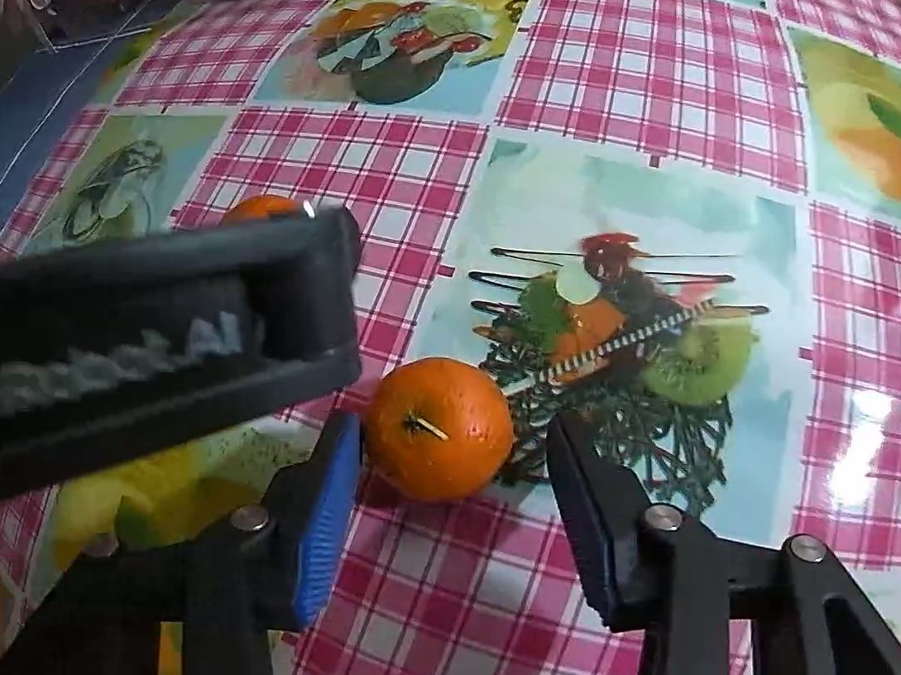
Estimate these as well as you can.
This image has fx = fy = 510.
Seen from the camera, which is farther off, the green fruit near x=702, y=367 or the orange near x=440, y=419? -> The green fruit.
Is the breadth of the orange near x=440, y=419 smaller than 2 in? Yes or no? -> Yes.
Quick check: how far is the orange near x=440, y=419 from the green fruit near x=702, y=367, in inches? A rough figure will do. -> 3 in.
